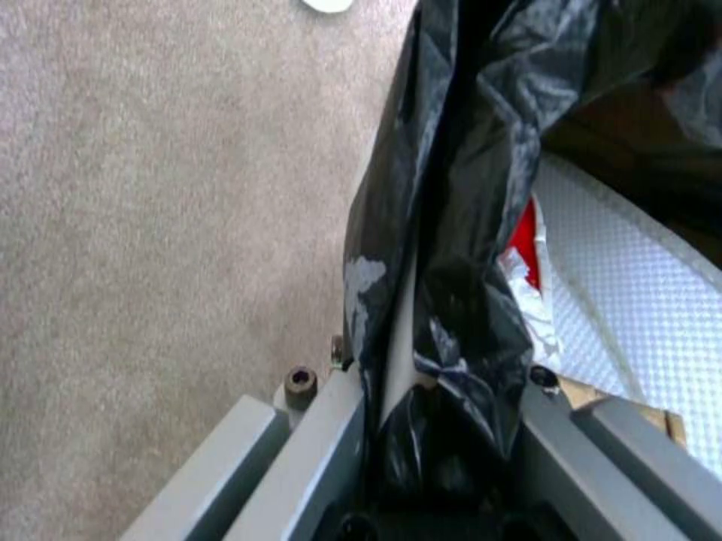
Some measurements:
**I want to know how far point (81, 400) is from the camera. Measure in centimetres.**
26.2

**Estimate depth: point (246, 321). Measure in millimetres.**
343

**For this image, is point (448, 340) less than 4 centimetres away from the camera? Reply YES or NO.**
NO

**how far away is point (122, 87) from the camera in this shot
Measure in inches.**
10.7

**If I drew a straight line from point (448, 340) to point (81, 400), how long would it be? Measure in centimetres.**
29.4

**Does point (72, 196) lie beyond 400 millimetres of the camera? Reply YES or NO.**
NO

